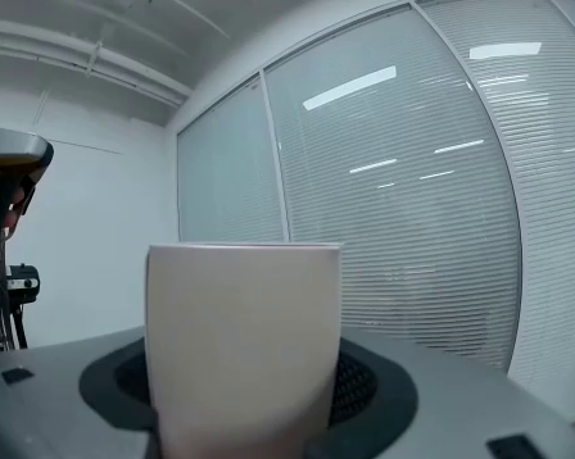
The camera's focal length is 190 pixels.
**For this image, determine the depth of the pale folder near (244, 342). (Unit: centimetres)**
approx. 6.3 centimetres

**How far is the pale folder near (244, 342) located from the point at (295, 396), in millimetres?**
approx. 37 millimetres

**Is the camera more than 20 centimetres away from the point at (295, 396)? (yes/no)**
no

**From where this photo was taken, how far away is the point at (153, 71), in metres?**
approx. 1.160 metres

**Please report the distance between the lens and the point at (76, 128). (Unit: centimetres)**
approx. 95.6 centimetres

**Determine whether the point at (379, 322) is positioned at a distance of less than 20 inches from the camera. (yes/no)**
no

